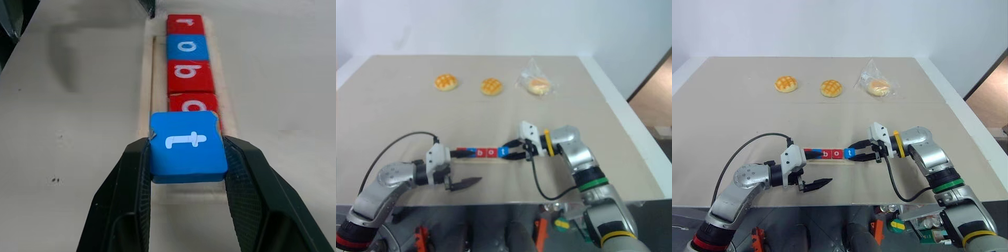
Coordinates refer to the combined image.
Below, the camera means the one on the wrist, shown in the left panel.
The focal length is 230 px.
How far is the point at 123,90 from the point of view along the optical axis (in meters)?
0.163

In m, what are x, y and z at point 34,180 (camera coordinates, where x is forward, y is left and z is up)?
(0.124, 0.073, -0.030)

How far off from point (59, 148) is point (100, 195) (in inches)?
3.31

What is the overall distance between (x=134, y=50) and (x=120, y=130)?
0.079 meters

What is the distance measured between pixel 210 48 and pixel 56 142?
13.3cm

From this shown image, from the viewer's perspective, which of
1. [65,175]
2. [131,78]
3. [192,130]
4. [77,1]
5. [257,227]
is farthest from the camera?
[77,1]

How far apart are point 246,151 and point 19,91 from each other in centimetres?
16.0

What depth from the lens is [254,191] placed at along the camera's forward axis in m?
0.065

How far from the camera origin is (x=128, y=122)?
14.8cm

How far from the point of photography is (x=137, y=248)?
0.213 ft

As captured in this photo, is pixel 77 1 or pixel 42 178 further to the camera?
pixel 77 1

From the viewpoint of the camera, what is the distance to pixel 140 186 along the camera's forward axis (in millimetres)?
66

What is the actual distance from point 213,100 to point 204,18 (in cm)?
10.3

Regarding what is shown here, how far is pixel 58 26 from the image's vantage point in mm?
206

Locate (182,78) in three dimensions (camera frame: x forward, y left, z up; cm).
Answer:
(15.7, -1.0, 3.2)

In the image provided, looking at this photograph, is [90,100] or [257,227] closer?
[257,227]

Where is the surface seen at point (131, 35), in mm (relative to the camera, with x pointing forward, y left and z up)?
(199, 31, 79)

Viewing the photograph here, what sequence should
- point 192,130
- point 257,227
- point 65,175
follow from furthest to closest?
point 65,175
point 192,130
point 257,227

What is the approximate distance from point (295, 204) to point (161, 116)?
61 millimetres

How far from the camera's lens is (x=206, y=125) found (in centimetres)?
9.8

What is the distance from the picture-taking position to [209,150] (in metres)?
0.091

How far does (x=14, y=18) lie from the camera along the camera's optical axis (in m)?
0.120

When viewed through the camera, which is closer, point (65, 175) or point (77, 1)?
point (65, 175)
